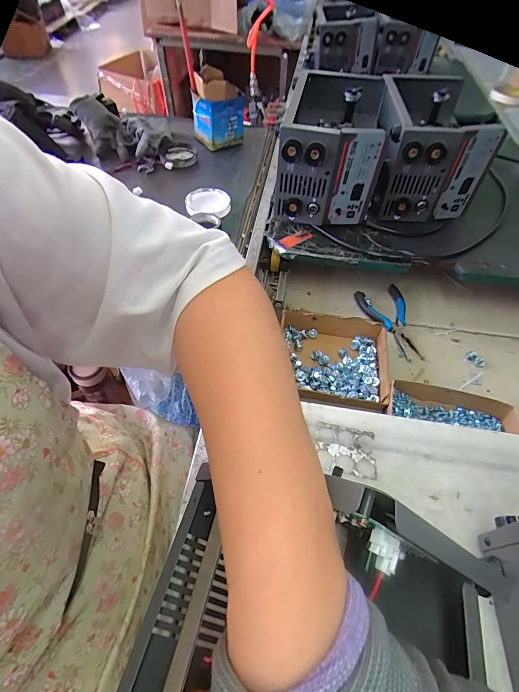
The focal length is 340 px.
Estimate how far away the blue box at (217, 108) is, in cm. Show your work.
Edge pixels: (211, 66), (211, 151)
Real span across the line of sight ~ 19.9 cm
Apparent span = 151 - 66 = 85 px
Distance from the camera = focal length * real span / apparent span = 340 * 19.9 / 85 = 79.6 cm
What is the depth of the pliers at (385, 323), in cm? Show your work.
Edge pixels: (362, 292), (423, 360)
Real span across the line of sight ~ 16.1 cm
Apparent span = sqrt((423 - 362)**2 + (360 - 292)**2) = 91 px
Distance from the camera = focal length * real span / apparent span = 340 * 16.1 / 91 = 60.2 cm
